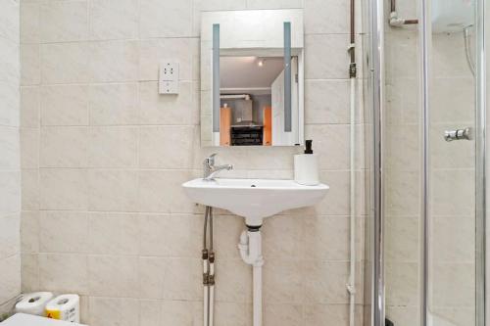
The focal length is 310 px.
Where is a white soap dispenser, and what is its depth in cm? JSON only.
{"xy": [307, 166], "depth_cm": 116.5}
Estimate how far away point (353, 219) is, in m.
1.255
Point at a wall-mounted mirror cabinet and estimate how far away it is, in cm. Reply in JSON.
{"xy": [252, 78], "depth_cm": 127.6}
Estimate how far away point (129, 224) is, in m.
1.331
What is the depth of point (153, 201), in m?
1.323
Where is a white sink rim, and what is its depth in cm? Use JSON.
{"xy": [253, 196], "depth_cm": 105.9}
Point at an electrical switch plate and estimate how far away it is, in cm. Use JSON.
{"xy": [169, 78], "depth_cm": 130.9}
